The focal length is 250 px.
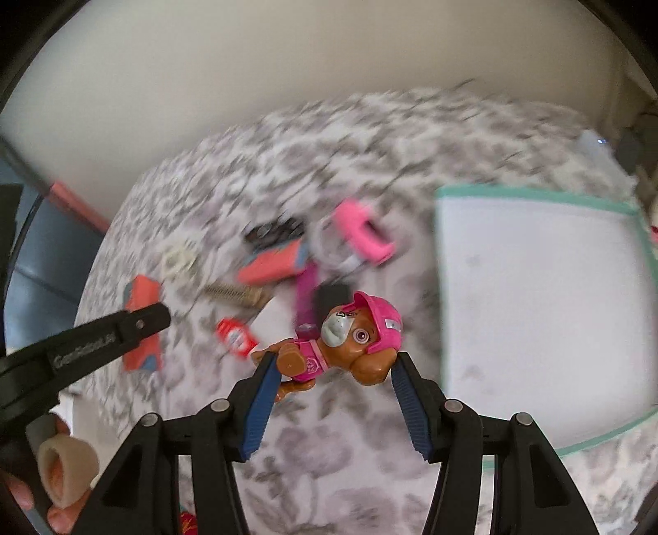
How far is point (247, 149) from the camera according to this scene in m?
0.399

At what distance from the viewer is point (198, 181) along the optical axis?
41.8 centimetres

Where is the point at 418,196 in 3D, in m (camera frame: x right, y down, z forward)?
(0.090, -0.099, 0.246)

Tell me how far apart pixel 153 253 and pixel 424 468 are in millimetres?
493

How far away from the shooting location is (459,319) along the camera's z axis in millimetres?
188

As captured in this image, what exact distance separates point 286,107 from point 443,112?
331mm

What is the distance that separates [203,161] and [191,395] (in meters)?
0.472

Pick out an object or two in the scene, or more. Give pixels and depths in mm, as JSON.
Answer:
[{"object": "empty tray", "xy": [535, 288], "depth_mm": 172}, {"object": "pup toy", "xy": [350, 346], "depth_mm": 108}]

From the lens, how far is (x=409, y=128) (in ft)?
0.955

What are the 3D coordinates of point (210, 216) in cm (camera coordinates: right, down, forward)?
(-18.9, -11.4, 34.6)

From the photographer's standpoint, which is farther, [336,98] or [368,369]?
[336,98]

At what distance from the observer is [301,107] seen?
0.405 meters

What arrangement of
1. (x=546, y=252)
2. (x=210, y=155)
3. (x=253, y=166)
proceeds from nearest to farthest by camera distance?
(x=546, y=252) < (x=253, y=166) < (x=210, y=155)

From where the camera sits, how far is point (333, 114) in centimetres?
36.0

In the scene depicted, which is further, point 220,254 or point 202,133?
point 202,133

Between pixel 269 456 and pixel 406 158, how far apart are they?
1.170 ft

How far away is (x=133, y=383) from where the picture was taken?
281mm

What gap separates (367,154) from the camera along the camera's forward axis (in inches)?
11.51
